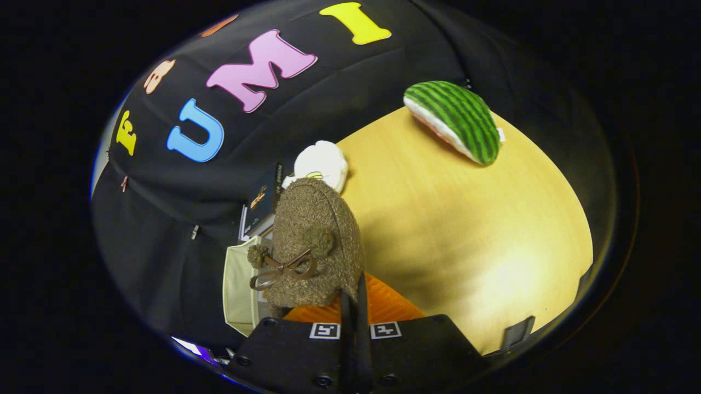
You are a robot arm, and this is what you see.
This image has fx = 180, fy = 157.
Next, the distance between point (397, 197) and point (216, 246). [cm]
119

camera to point (216, 246) distance pls
[cm]
89

What's the depth of point (317, 121) in this frame? [cm]
65

Depth reading at point (397, 197)? [cm]
38

